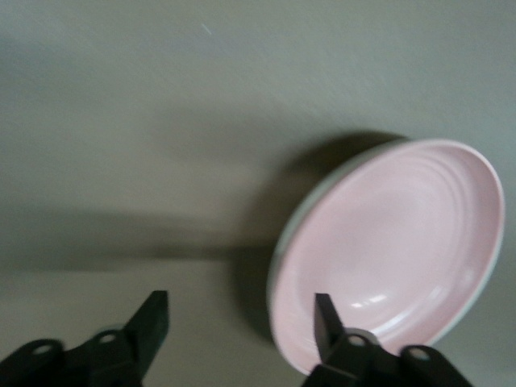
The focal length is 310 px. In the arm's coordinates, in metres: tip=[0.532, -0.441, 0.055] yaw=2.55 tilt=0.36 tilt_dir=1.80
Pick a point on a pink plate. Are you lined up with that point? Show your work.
Pink plate: pixel (395, 241)
Spot straight below the gripper: (224, 263)
Offset right in the picture: about 0.125 m
Offset up in the picture: about 0.004 m
Picture right, in the arm's axes = (cos(yaw), sin(yaw)) = (cos(2.55), sin(2.55)) = (-0.830, 0.558)
Picture up, in the arm's axes = (-sin(yaw), cos(yaw)) = (-0.558, -0.830)
Move = offset right * picture right + offset up * picture up = 0.125 * (-0.830, 0.558) + 0.004 * (-0.558, -0.830) = (-0.106, 0.066) m
New position = tip + move = (0.532, -0.441) + (-0.106, 0.066) = (0.426, -0.375) m
Distance to move = sqrt((-0.106)^2 + 0.066^2) = 0.125 m
Lined up (within 0.02 m)? 0.125 >= 0.02, so no
